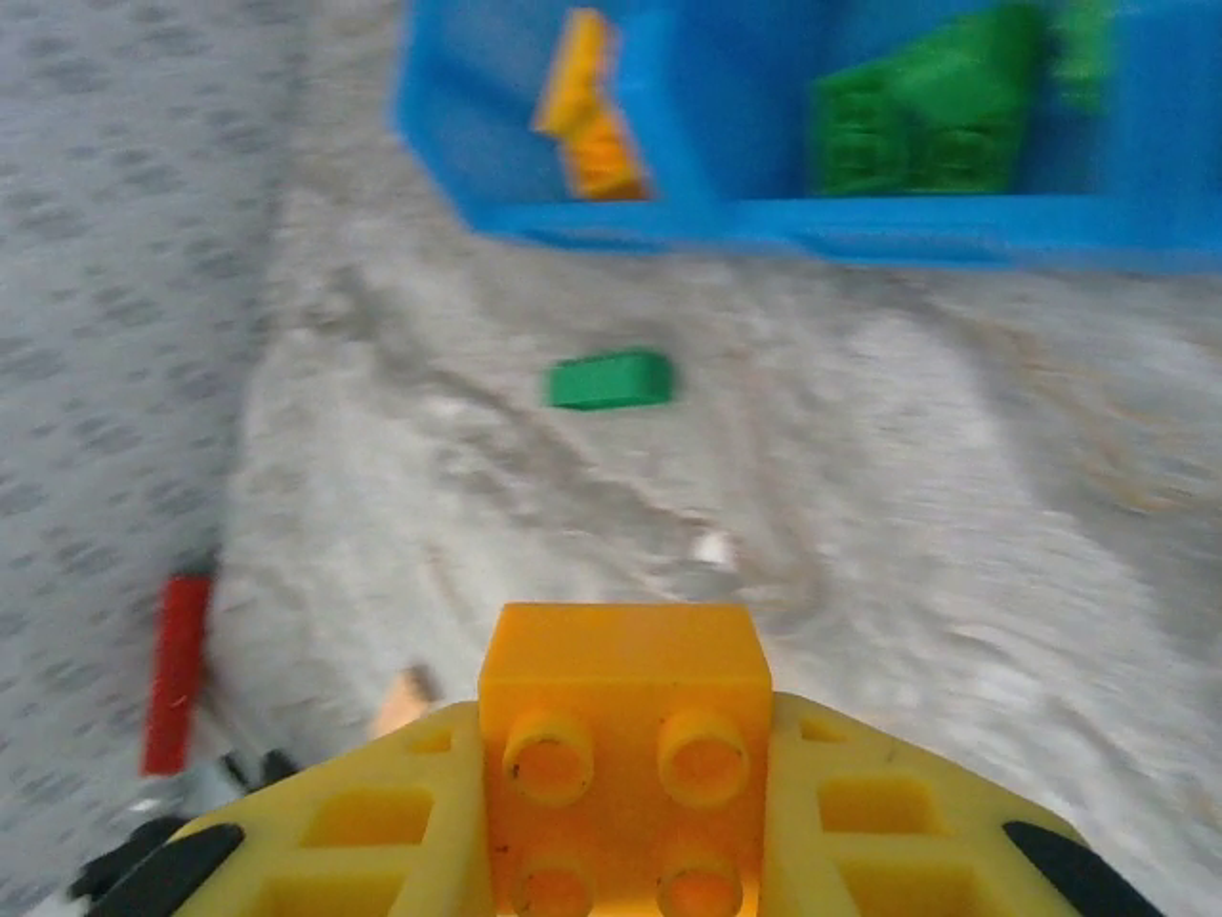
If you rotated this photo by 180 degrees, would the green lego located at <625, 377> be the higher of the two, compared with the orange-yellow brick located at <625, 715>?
no
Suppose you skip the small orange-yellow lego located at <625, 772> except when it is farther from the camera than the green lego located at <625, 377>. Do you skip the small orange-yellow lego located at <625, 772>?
yes
